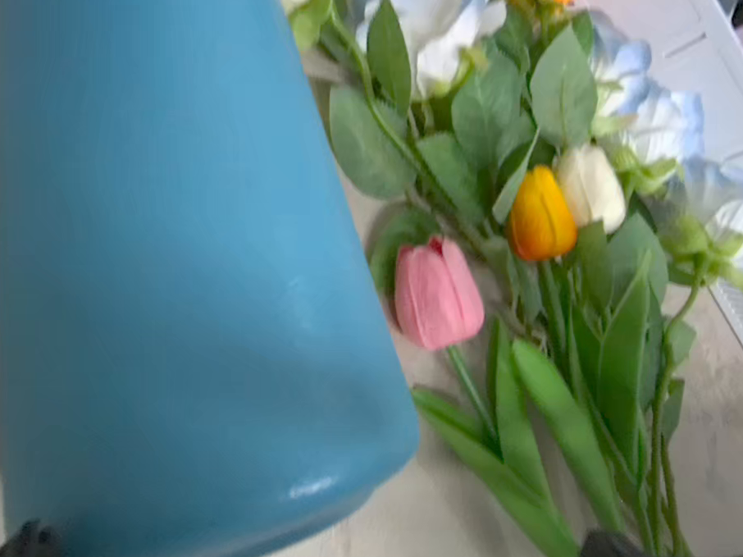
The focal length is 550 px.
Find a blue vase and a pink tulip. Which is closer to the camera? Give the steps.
Blue vase: at (211, 416), depth ~ 9.7 cm
Pink tulip: at (440, 310), depth ~ 22.8 cm
Compare the depths: 9.7 < 22.8
Closer to the camera: blue vase
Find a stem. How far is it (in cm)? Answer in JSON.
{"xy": [457, 358], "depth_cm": 24.6}
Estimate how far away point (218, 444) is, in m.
0.095
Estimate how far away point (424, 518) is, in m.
0.230
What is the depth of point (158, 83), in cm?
11.9
